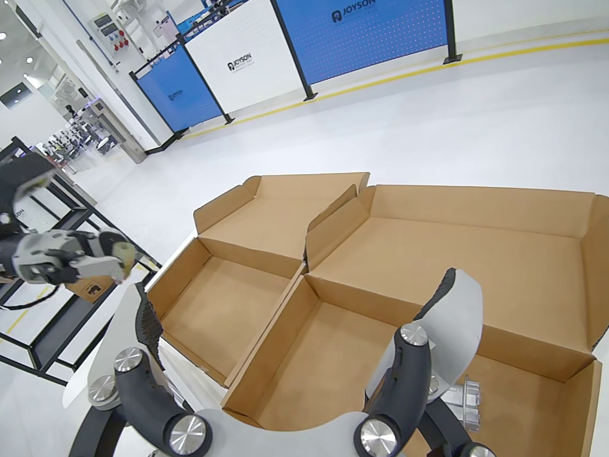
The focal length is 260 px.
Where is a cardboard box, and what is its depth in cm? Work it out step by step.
Position in the image: (220, 293)
Endpoints: (178, 349), (295, 175)
Apparent size = √((295 − 178)² + (349 − 175)²) = 210 px
True size ≈ 45.7 cm
Distance from the camera = focal length × true size / apparent size = 260 × 45.7 / 210 = 56.6 cm
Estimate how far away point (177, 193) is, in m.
2.729
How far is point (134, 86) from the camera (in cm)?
340.2
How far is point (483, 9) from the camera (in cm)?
193.6
